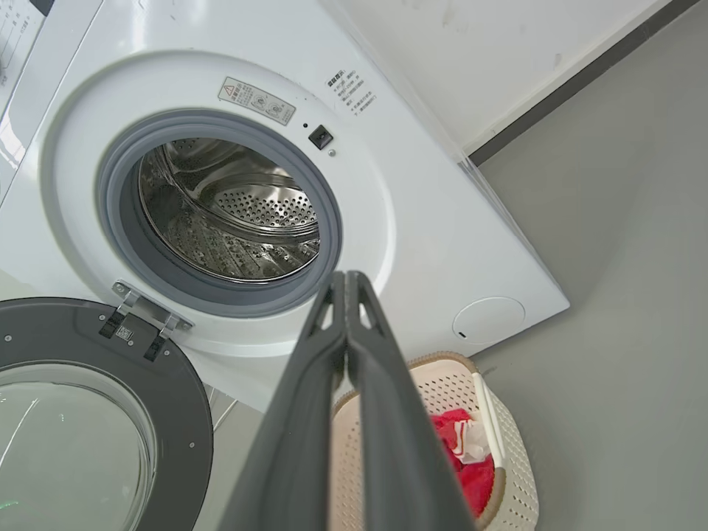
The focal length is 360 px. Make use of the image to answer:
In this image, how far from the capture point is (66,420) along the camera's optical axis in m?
0.471

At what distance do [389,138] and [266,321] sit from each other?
14.74 inches

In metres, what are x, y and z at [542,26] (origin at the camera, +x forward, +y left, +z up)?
(0.850, -0.444, 0.565)

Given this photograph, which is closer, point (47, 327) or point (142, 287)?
point (47, 327)

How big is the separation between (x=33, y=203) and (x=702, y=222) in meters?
0.961

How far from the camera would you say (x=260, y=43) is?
13.77 inches

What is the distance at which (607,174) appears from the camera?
0.727 m

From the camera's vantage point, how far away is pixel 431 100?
3.111 ft

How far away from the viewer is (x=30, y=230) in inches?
19.10

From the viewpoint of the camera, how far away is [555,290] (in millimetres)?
563

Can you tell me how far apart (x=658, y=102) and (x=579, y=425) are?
0.675m

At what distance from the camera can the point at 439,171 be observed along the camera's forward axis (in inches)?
17.17

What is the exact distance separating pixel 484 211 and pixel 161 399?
553 mm

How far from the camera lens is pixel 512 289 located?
21.93 inches

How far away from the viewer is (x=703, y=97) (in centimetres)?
66.7

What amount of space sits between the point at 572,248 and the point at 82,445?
0.856 m

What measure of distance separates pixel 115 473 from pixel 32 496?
97 mm

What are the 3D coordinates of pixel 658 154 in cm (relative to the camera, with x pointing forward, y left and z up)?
(67.0, -56.0, 20.5)

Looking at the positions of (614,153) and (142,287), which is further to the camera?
(614,153)

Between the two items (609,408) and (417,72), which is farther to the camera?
(417,72)

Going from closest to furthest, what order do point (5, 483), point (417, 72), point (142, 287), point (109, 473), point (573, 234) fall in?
point (5, 483)
point (109, 473)
point (142, 287)
point (573, 234)
point (417, 72)

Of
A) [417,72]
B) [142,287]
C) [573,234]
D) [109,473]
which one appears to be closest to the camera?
[109,473]

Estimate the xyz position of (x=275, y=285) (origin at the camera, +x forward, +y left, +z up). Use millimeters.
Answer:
(627, 138, -33)
